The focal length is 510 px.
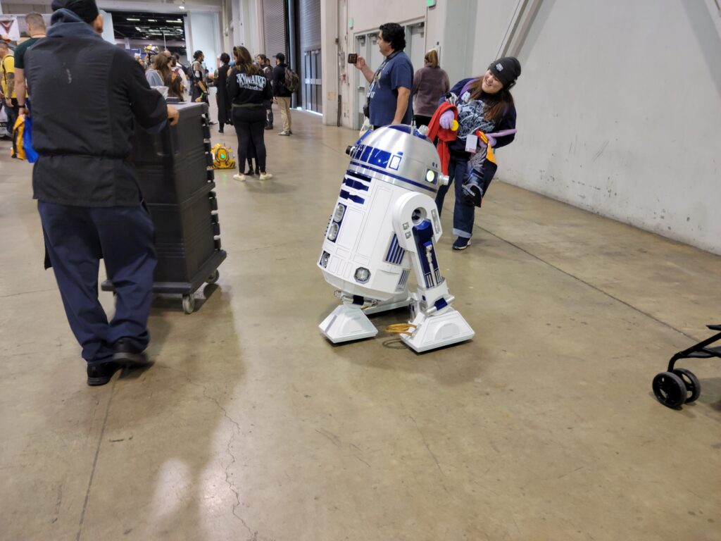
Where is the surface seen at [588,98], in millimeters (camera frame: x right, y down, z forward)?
(2327, -1759, 5160)

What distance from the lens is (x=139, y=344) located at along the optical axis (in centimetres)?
229

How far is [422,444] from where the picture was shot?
1897 mm

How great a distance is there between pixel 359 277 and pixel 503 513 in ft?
3.82

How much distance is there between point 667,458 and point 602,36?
4440mm

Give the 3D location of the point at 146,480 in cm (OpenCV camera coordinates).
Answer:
(-73, 71, 171)

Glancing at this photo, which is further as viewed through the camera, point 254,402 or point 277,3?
point 277,3

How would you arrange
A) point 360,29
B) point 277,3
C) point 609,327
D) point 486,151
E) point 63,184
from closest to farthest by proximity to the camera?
1. point 63,184
2. point 609,327
3. point 486,151
4. point 360,29
5. point 277,3

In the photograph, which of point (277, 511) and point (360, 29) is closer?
point (277, 511)

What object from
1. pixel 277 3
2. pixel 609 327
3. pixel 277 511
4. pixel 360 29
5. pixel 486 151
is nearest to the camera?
pixel 277 511

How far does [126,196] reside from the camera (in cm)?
208

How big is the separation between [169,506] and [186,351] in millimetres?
1022

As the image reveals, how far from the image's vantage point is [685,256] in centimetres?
400

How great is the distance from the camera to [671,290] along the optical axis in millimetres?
3334

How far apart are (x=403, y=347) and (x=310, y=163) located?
559 cm

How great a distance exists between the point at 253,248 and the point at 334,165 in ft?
12.6

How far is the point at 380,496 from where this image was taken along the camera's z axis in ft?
5.44

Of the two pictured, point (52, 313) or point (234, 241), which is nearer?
point (52, 313)

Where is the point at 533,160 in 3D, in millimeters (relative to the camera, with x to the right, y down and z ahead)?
(2104, -1341, 6148)

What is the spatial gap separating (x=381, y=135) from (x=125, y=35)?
5578 cm

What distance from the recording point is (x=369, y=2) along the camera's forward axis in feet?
33.2

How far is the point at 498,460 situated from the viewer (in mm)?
1824

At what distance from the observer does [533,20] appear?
5.84 meters
